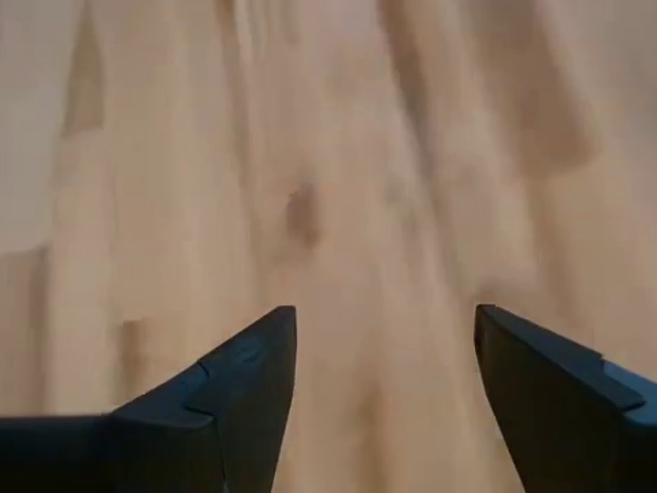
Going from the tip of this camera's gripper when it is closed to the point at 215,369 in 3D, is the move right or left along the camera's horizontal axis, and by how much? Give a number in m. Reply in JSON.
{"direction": "left", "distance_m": 0.034}

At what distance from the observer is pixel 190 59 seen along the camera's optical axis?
28.4 centimetres

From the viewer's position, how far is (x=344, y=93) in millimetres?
253

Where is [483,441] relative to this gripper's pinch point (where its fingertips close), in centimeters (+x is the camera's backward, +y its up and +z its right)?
(-8.4, -6.7, 5.2)

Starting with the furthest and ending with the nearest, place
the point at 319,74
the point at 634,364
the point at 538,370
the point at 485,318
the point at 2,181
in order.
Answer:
1. the point at 2,181
2. the point at 319,74
3. the point at 634,364
4. the point at 485,318
5. the point at 538,370

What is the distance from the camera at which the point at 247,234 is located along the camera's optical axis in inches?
9.61

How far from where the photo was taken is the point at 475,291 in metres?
0.209

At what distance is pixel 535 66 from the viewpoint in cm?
23.1

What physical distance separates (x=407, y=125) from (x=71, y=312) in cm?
21.3

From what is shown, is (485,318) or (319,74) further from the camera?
(319,74)

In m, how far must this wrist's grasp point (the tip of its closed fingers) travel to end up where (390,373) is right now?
0.109

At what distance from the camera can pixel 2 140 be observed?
0.992 feet

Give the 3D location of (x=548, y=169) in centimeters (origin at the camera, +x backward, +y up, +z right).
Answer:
(-21.6, 3.8, 10.9)

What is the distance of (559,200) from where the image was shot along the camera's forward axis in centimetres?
21.1

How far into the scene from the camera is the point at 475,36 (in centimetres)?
24.3

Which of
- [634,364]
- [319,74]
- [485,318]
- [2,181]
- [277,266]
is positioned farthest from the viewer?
[2,181]

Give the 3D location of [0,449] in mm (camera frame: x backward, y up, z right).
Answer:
(-36, -16, -26)

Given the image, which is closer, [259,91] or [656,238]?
[656,238]

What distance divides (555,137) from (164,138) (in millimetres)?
219

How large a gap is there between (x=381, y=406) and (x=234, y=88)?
0.198 meters

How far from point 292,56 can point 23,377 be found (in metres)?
0.237

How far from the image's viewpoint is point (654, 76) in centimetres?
21.5

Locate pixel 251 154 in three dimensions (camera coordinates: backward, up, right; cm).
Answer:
(-25.6, 5.2, -4.4)

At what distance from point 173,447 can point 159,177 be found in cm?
24.3

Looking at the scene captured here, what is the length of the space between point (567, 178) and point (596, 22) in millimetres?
91

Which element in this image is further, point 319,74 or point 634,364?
point 319,74

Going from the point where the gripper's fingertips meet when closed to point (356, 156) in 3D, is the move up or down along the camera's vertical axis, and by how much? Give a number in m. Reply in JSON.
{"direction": "up", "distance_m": 0.067}
